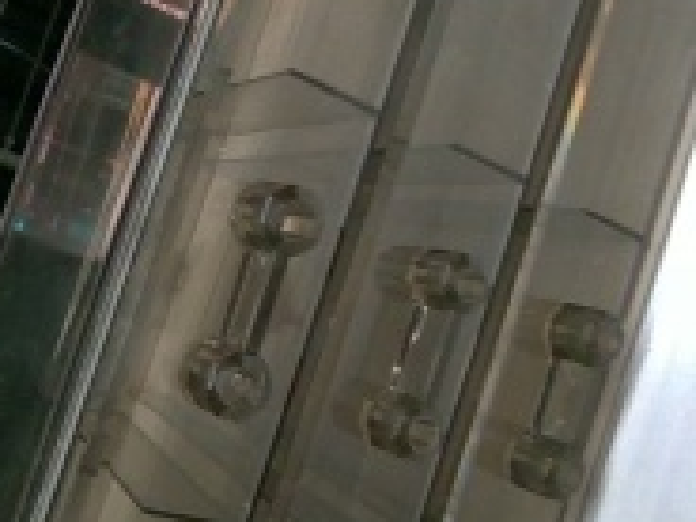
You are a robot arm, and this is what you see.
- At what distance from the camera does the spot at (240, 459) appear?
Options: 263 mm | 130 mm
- 130 mm
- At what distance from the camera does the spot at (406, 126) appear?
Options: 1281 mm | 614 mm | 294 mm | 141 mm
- 141 mm
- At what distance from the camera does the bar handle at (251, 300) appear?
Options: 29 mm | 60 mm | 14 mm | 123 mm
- 123 mm
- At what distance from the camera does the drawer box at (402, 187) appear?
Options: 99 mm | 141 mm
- 141 mm
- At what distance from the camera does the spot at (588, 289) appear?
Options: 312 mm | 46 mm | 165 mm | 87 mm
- 165 mm
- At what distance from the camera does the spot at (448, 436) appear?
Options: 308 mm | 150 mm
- 150 mm
